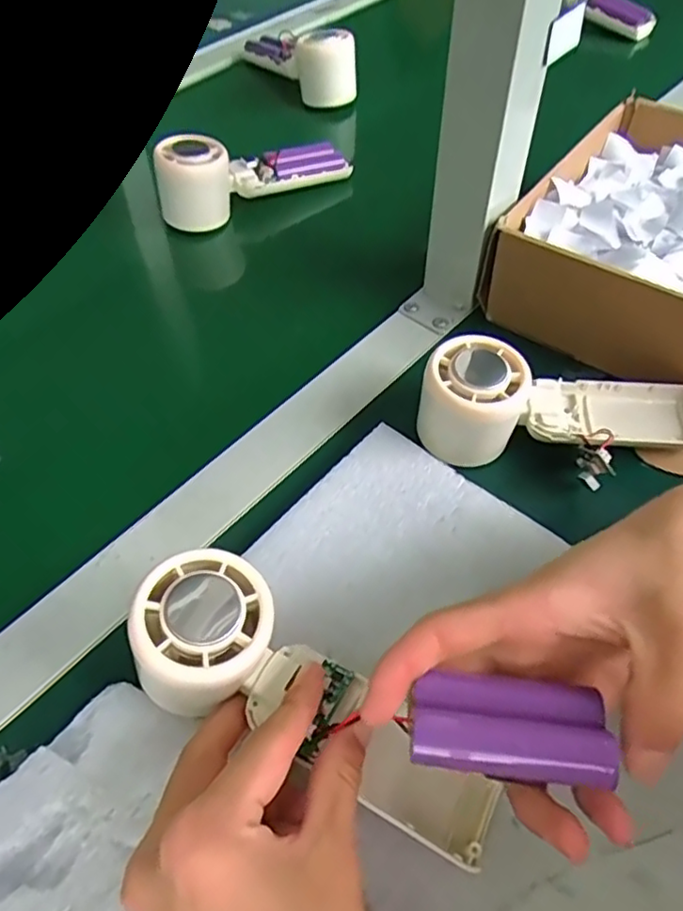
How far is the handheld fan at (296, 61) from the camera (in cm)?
64.6
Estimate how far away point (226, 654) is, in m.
0.232
